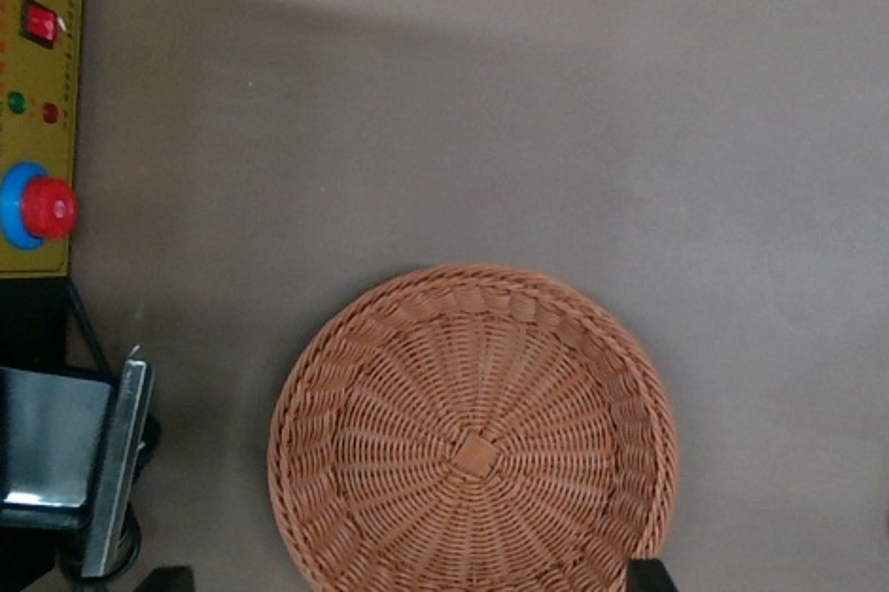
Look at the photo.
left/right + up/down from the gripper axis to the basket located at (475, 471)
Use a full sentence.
It's 1.7 cm left and 12.9 cm down in the gripper's frame.

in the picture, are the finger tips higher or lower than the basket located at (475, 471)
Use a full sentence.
The finger tips are lower in the picture.

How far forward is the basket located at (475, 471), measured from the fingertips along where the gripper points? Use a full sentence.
The approach depth from the fingertips to the basket located at (475, 471) is about 38.6 cm.

